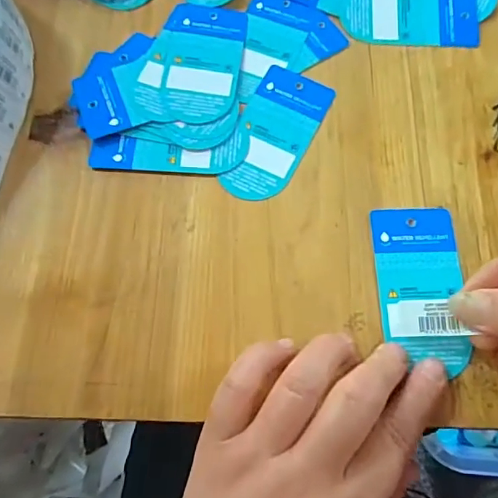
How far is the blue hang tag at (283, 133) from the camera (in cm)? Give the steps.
Opposite edges: (304, 76), (239, 198)
Physical size ~ 8.6 cm
Apparent size = sqrt((304 - 239)**2 + (198 - 76)**2) = 138 px
Focal length ~ 480 px
Distance = focal length * physical size / apparent size = 480 * 8.6 / 138 = 29.9 cm
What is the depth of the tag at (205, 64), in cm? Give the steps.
Opposite edges: (204, 6), (204, 123)
Physical size ~ 7.6 cm
Apparent size = 123 - 6 = 117 px
Distance = focal length * physical size / apparent size = 480 * 7.6 / 117 = 31.2 cm
